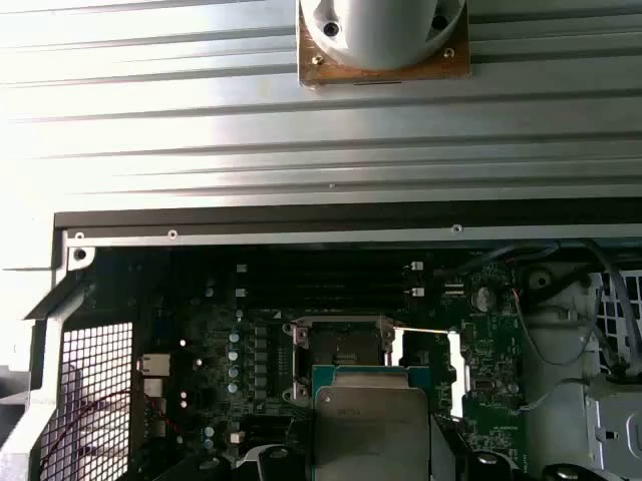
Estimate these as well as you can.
depth of the cpu at x=371, y=420
In centimetres, please. Tell me briefly.
Answer:
In camera coordinates, the cpu at x=371, y=420 has a depth of 15.5 cm.
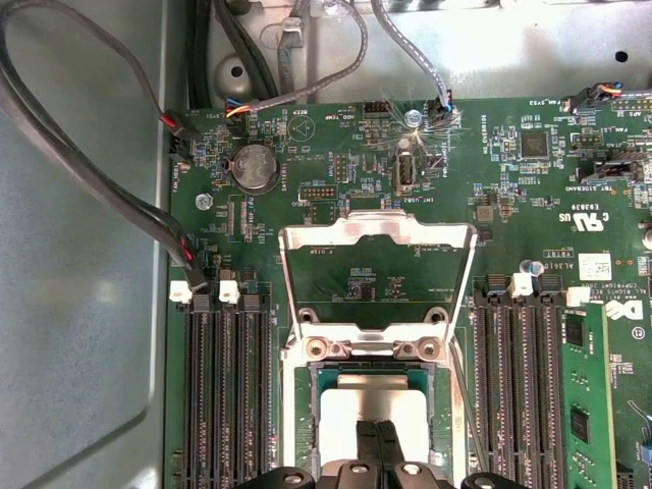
depth of the green board at x=336, y=153
In centimetres, please. Tell me briefly.
Answer:
In camera coordinates, the green board at x=336, y=153 has a depth of 18.1 cm.
